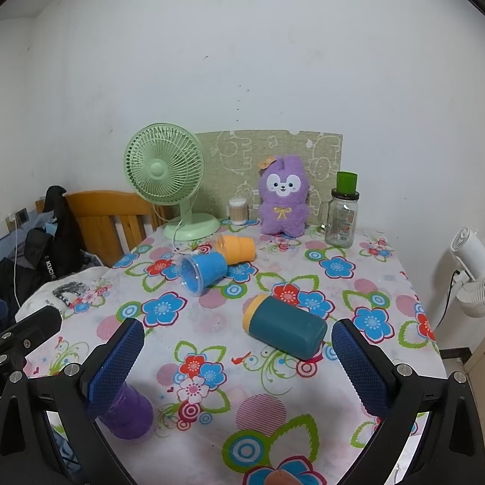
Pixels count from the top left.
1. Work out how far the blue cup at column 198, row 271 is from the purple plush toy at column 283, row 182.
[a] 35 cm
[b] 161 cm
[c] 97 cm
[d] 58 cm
[a]
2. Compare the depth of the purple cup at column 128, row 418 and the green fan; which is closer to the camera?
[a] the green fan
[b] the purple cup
[b]
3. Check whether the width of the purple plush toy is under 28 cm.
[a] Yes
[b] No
[a]
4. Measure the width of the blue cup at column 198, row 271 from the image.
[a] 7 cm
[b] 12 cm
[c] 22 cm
[a]
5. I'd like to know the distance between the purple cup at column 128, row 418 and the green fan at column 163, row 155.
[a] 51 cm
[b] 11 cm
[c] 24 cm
[a]
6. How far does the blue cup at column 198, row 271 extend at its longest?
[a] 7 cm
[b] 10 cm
[b]
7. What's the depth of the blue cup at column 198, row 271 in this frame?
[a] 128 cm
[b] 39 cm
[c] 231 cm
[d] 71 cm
[b]
